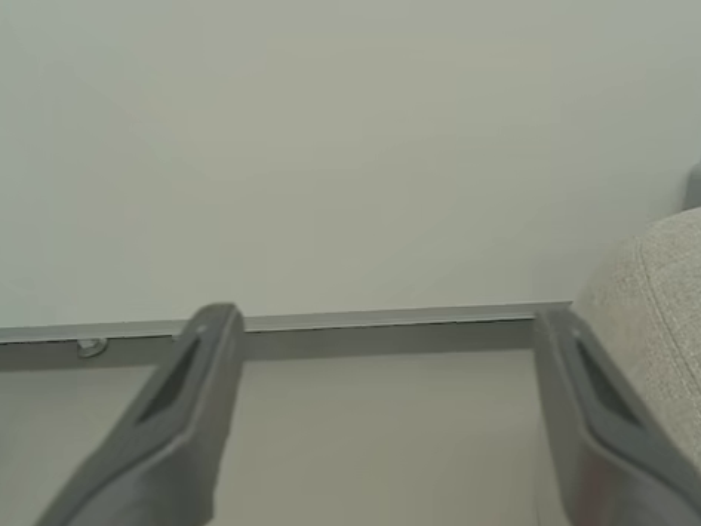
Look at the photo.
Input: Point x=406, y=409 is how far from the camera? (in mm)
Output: Around 755 millimetres
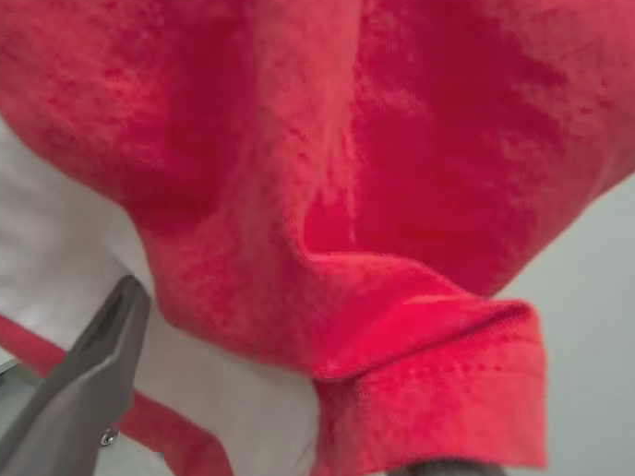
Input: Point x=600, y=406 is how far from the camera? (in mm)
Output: Around 585 millimetres
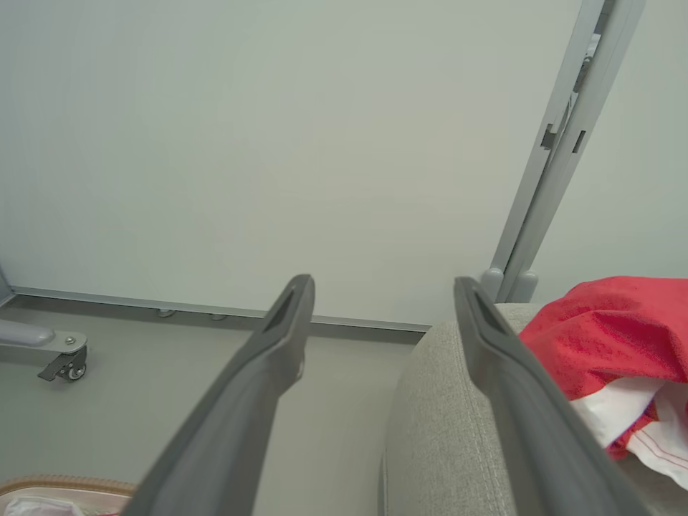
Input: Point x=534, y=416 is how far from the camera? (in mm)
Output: Around 62 millimetres
